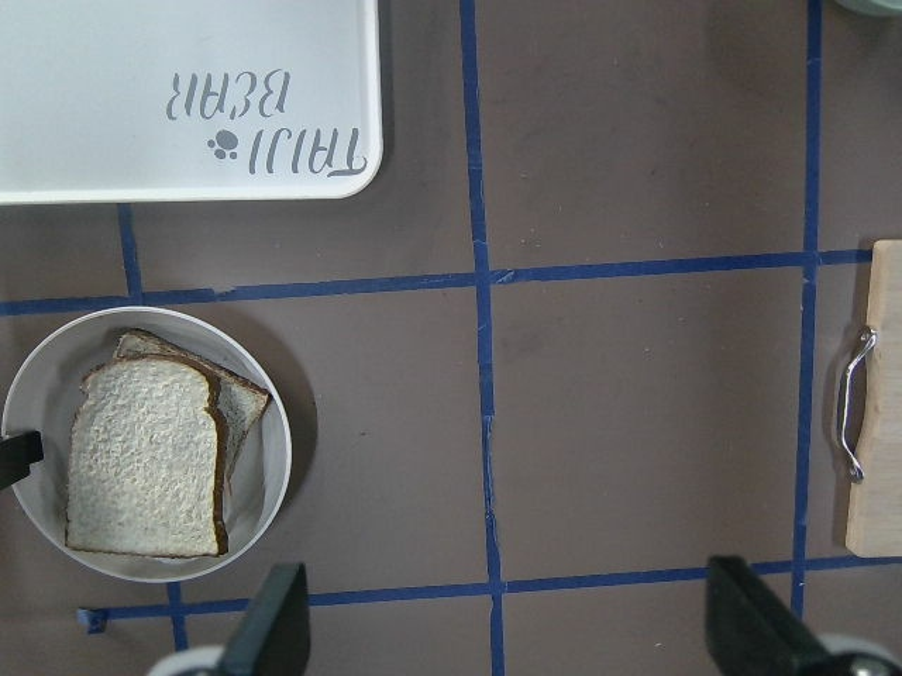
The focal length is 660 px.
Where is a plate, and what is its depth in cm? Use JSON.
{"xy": [45, 397], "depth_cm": 45.9}
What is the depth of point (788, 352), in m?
0.480
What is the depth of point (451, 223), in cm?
45.8
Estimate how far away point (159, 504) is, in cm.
43.4
